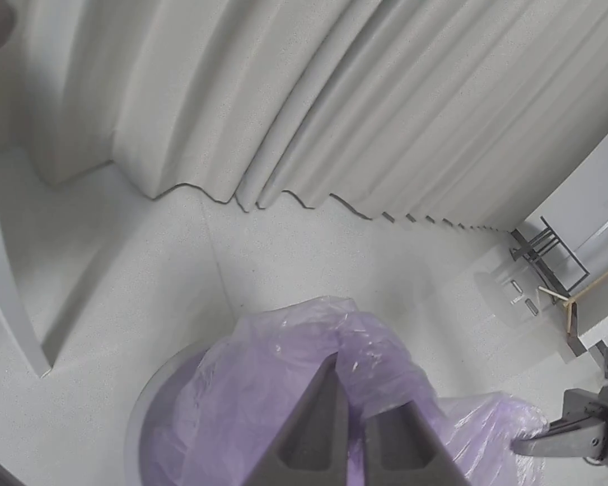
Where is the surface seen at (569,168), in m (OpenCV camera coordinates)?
(2.508, -0.649, 1.993)

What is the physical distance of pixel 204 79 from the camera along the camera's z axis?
1.513ft

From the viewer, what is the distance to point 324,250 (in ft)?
2.779

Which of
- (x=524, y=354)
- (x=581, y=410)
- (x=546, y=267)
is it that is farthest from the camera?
(x=546, y=267)

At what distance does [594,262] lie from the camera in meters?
2.065

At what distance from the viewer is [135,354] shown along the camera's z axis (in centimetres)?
42.1

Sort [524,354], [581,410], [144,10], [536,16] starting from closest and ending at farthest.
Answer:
[581,410], [144,10], [536,16], [524,354]

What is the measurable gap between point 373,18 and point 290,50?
0.182 metres

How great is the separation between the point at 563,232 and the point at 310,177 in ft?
9.972

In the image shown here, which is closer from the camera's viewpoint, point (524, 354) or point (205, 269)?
point (205, 269)

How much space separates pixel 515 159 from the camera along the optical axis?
1276 mm

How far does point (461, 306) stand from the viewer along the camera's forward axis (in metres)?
1.070

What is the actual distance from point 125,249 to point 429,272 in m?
1.034

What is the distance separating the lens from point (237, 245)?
0.684 metres

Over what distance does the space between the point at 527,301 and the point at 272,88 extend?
1983 millimetres

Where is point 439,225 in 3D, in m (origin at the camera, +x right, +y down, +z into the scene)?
(0.787, -0.092, 1.573)

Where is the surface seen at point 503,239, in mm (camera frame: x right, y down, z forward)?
(1850, 7, 2335)

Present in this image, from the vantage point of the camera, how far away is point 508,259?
6.463 feet

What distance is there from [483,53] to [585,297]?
8.882ft

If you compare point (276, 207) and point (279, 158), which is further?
point (276, 207)

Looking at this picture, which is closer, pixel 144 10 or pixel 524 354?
pixel 144 10

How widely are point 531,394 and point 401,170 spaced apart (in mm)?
1068

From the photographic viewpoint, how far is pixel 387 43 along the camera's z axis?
1.802 ft
